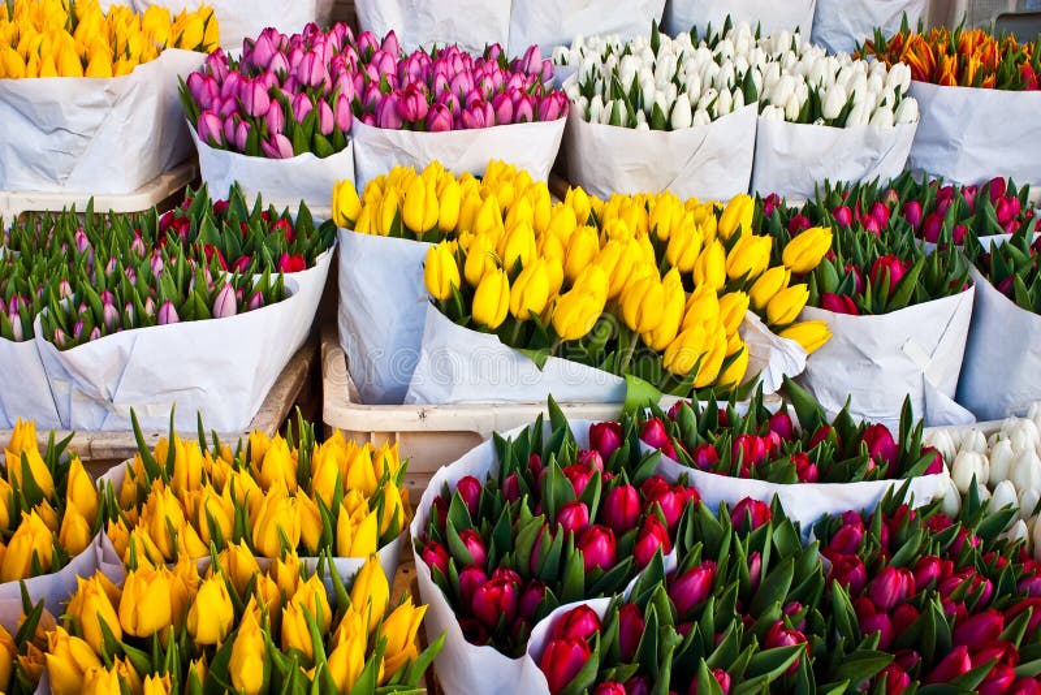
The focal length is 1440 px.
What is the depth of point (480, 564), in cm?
105.4
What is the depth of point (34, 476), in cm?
110.3
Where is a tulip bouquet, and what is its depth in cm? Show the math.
Position in the image: (258, 499)
Edges: (112, 504), (406, 493)
Apparent size = √((406 − 112)² + (504 − 493)²) = 294 px
True size ≈ 21.9 cm
Depth = focal length × true size ÷ apparent size = 1440 × 21.9 ÷ 294 = 107.3 cm
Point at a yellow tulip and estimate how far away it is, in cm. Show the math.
Position in the image: (371, 592)
Edges: (371, 556), (371, 630)
Apparent size = 630 − 556 = 74 px
True size ≈ 5.1 cm
Depth = focal length × true size ÷ apparent size = 1440 × 5.1 ÷ 74 = 99.2 cm
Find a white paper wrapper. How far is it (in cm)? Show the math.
Position in the image: (182, 366)
Edges: (57, 402), (310, 327)
Apparent size = √((310 − 57)² + (402 − 327)²) = 264 px
True size ≈ 24.2 cm
Depth = focal length × true size ÷ apparent size = 1440 × 24.2 ÷ 264 = 132.0 cm
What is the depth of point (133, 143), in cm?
174.7
